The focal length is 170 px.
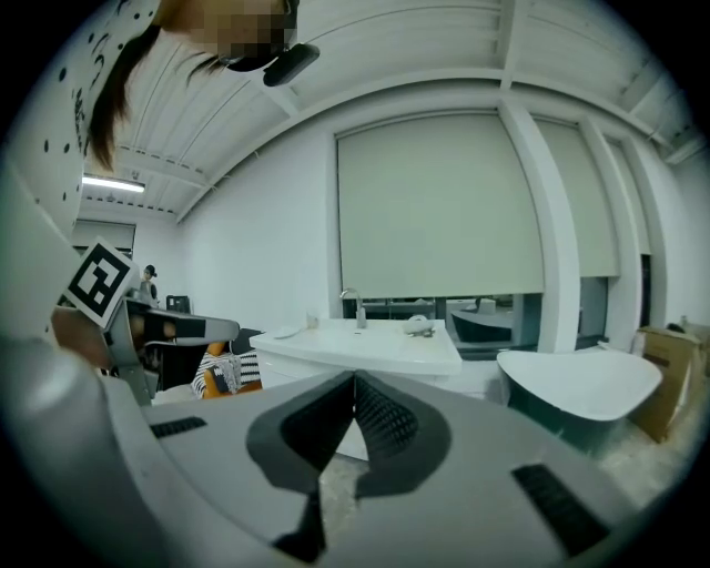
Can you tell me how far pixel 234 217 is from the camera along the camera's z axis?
161.9 centimetres

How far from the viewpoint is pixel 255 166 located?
1.507 metres

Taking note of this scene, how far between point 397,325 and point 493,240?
884 mm

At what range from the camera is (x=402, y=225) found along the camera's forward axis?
1.162 m

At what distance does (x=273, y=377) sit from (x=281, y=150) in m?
2.022

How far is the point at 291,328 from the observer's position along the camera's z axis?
3.258 feet

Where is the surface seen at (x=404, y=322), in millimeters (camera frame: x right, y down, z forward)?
(289, 231, 999)

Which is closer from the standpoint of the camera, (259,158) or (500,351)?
(500,351)

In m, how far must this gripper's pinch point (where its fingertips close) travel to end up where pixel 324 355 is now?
0.587

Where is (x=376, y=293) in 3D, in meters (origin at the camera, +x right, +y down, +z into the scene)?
(0.143, 0.064, 1.246)

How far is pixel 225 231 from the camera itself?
169.1 cm

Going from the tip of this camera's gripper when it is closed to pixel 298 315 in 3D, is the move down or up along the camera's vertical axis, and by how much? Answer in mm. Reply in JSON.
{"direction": "down", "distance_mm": 193}

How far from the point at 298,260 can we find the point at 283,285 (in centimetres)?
26.5

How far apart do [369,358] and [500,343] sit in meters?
1.517

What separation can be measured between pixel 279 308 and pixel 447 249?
4.634 ft

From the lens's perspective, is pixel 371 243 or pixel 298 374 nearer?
pixel 298 374

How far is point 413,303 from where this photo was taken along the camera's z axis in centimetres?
169.6

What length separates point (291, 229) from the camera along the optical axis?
129.9cm

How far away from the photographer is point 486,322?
1489 millimetres

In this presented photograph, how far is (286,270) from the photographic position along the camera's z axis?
1.318 m

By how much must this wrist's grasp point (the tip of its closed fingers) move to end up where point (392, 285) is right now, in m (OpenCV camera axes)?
(0.259, -0.048, 1.096)

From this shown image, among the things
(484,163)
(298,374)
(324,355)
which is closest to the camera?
(324,355)

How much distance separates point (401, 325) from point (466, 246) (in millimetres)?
701

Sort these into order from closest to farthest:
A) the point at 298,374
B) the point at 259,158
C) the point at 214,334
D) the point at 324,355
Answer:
1. the point at 214,334
2. the point at 324,355
3. the point at 298,374
4. the point at 259,158

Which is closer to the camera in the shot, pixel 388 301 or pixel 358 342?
pixel 358 342

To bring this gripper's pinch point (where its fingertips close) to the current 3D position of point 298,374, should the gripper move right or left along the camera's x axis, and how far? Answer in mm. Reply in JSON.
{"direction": "left", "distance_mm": 276}

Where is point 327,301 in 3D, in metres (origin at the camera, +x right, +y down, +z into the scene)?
(-0.215, 0.118, 1.190)
